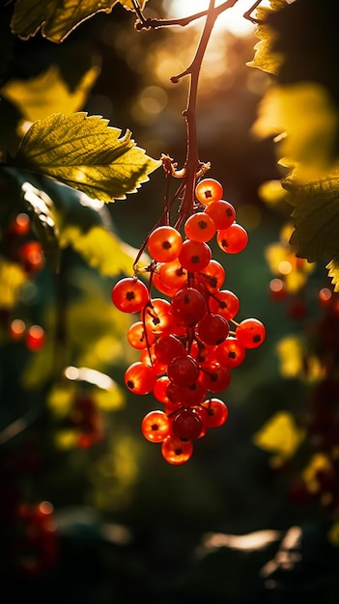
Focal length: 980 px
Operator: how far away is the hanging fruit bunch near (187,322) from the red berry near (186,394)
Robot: 0.019m
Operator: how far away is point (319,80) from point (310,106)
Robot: 0.011m
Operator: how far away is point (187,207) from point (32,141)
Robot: 0.055m
